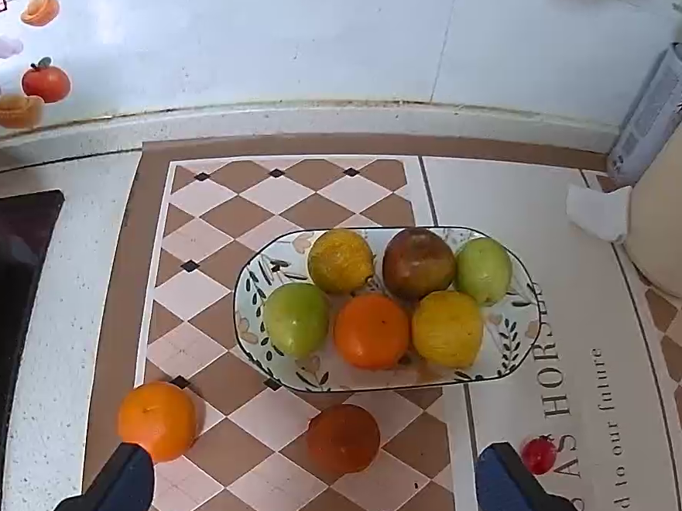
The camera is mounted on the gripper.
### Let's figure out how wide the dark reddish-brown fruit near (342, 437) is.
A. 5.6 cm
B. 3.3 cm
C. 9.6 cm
A

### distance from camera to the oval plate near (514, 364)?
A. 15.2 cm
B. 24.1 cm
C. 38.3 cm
C

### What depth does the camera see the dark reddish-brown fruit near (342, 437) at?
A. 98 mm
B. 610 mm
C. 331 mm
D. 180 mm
C

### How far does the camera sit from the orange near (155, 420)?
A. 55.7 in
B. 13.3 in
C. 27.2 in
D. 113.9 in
B

